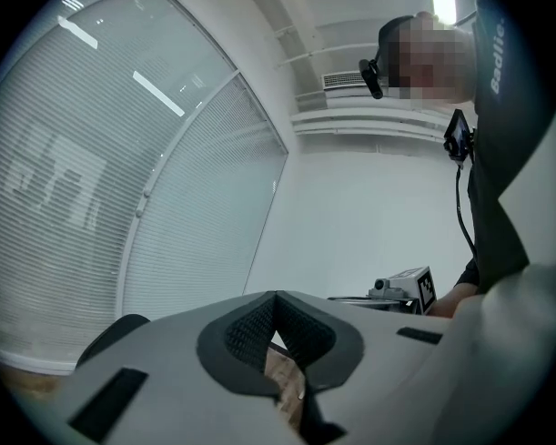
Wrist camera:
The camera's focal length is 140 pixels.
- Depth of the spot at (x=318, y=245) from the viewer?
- approximately 56.5 in
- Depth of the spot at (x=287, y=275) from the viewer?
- approximately 57.3 in
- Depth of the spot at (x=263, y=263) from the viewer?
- approximately 61.3 in
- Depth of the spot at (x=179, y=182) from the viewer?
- approximately 27.6 in
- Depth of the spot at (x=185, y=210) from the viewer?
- approximately 29.9 in
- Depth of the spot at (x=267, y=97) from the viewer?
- approximately 46.3 in
